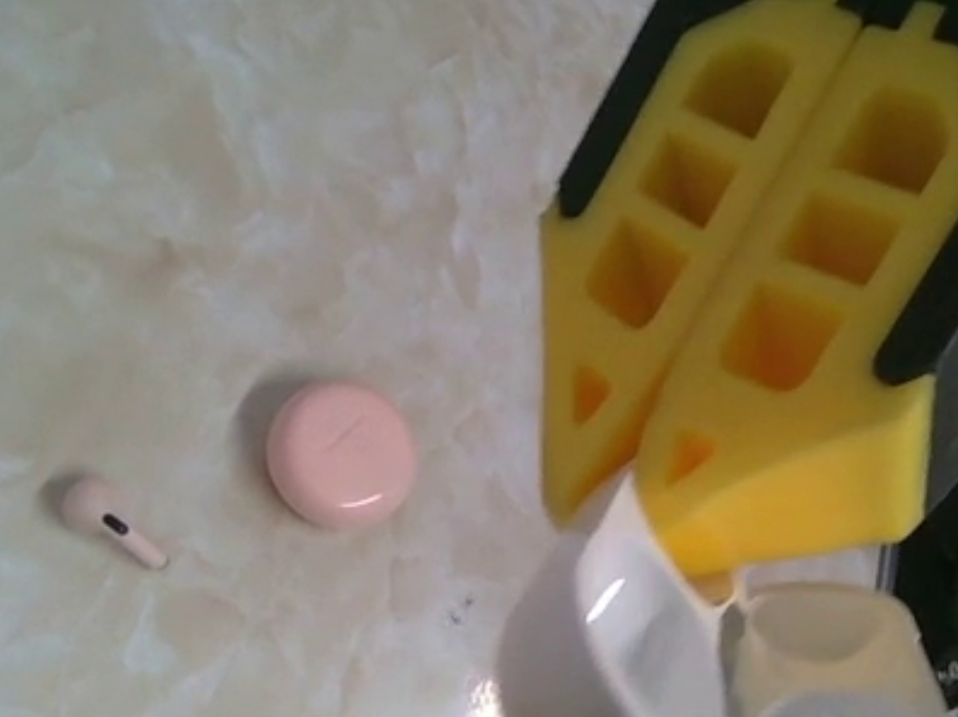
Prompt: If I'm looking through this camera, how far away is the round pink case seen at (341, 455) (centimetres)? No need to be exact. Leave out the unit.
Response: 30

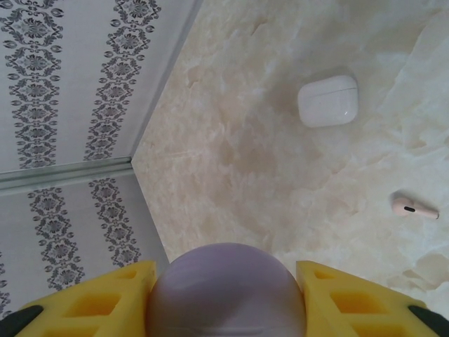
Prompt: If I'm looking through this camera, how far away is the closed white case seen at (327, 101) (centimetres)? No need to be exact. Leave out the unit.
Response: 26

